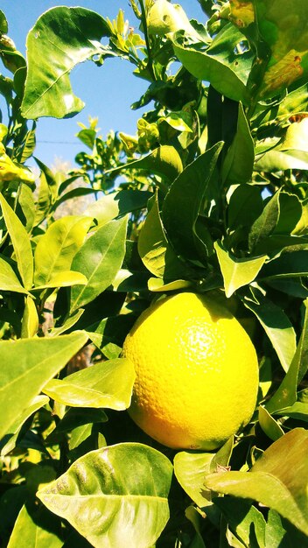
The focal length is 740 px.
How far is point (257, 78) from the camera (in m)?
0.411
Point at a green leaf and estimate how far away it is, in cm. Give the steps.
Pixel: (188, 203)
Edge pixels: (176, 251), (218, 143)
Apparent size = √((218 − 176)² + (251 − 143)²) = 116 px
Real size ≈ 6.5 cm
Depth = focal length × real size ÷ apparent size = 740 × 6.5 ÷ 116 = 41.5 cm
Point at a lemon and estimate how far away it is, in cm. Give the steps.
Pixel: (192, 372)
Edge pixels: (179, 293), (204, 449)
Apparent size = √((204 − 179)² + (449 − 293)²) = 158 px
Real size ≈ 8.4 cm
Depth = focal length × real size ÷ apparent size = 740 × 8.4 ÷ 158 = 39.3 cm
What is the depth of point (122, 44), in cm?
49.3
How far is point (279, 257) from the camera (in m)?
0.444
